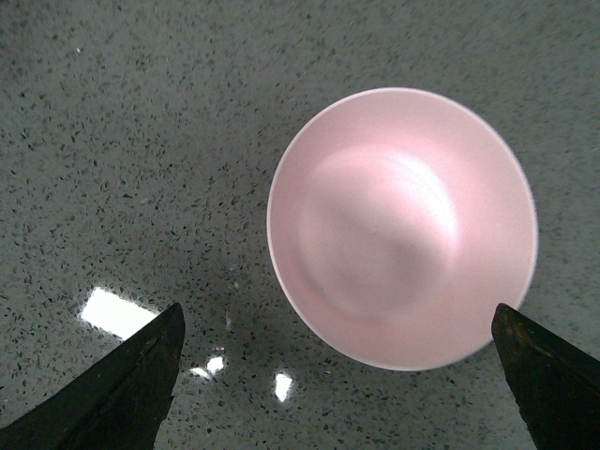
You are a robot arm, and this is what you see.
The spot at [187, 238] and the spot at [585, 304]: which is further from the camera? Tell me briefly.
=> Probably the spot at [585, 304].
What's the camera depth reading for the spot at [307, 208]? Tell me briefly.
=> Approximately 191 mm.
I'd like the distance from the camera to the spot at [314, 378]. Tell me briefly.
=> 186 mm or so.
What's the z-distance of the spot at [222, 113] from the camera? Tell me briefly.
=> It's about 194 mm away.
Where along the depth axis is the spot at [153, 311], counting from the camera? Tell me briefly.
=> The depth is 179 mm.
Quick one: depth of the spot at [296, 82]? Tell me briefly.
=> The depth is 203 mm.
